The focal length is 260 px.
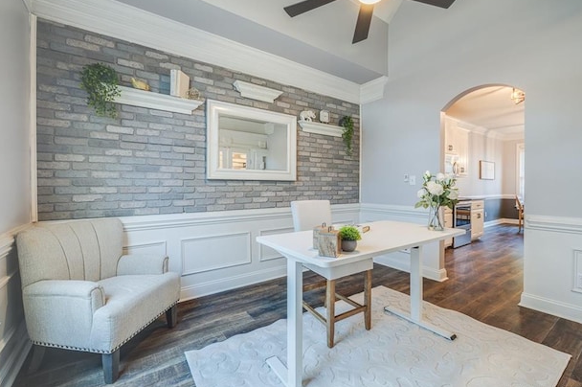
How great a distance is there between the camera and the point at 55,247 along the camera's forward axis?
177cm

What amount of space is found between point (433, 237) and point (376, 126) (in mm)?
2389

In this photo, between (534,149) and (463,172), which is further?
(463,172)

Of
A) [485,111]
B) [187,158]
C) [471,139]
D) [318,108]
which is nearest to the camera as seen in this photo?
[187,158]

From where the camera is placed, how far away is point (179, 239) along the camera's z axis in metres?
2.59

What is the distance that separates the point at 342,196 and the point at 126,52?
3.01 metres

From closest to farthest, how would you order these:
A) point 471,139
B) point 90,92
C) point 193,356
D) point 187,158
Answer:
point 193,356, point 90,92, point 187,158, point 471,139

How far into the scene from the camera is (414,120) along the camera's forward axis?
3318 millimetres

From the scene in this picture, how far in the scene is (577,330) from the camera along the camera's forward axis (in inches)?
79.5

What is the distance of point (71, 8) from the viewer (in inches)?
81.8

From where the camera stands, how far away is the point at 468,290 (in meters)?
2.82

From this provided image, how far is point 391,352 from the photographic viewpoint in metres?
1.78

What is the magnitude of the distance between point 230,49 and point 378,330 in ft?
10.1

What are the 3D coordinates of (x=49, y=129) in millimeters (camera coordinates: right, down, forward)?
(-1868, -495, 2025)

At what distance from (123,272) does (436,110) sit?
3.67 metres

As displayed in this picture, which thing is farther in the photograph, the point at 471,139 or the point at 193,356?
the point at 471,139

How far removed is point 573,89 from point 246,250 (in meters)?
3.44

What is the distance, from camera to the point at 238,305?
2530mm

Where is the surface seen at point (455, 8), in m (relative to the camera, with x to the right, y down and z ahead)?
(1.89, -2.13, 2.87)

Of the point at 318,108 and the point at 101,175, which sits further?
the point at 318,108

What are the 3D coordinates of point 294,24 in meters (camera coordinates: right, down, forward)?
(0.04, -1.78, 2.68)

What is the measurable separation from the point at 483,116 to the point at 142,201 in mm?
6509

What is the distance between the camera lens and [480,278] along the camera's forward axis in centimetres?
316
